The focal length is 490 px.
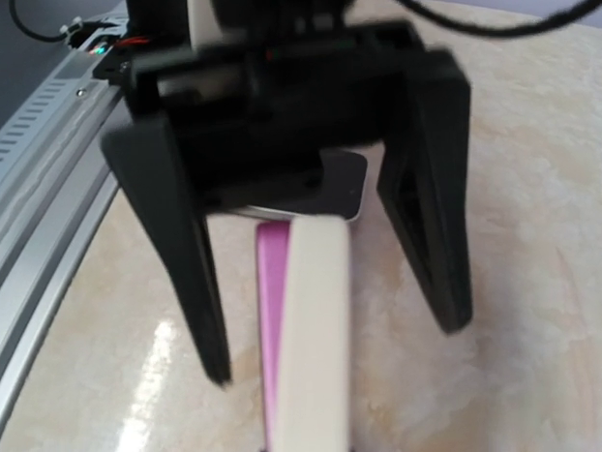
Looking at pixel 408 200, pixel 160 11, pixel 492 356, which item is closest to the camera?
pixel 408 200

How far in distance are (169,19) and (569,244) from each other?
0.395 meters

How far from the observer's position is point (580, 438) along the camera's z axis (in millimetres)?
216

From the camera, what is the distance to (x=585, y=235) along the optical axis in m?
0.311

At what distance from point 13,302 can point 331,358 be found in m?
0.248

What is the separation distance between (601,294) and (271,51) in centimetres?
25.3

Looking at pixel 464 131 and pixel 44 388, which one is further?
pixel 44 388

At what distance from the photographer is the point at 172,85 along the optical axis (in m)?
0.150

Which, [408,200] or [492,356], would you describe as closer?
[408,200]

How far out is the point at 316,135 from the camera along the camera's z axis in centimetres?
17.5

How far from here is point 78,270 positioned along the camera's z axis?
27.6cm

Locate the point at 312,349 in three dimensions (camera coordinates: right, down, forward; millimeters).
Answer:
(2, 20, 79)

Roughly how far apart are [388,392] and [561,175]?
0.761 feet

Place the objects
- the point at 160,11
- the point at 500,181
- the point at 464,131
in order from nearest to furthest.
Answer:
the point at 464,131, the point at 500,181, the point at 160,11

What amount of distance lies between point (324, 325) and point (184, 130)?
0.104 meters

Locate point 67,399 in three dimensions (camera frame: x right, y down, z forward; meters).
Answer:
(-0.115, 0.085, 0.222)

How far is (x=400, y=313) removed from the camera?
266 mm

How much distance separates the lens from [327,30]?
15.7 cm

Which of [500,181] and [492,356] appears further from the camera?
[500,181]

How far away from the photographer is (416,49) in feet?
0.497

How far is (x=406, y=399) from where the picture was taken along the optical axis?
0.231 meters

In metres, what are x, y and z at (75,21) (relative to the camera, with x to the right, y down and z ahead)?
(-0.248, -0.225, 0.490)

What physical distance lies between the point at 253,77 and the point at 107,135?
46 mm
